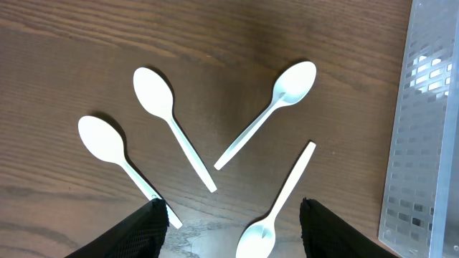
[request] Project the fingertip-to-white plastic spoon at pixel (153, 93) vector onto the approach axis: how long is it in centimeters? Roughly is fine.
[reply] 19
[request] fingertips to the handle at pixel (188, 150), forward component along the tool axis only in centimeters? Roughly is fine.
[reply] 17
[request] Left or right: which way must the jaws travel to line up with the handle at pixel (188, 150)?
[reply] left
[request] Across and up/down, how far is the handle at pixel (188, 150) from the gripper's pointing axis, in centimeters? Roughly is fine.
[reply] left 5, then down 7
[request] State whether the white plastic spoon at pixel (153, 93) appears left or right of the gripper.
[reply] left
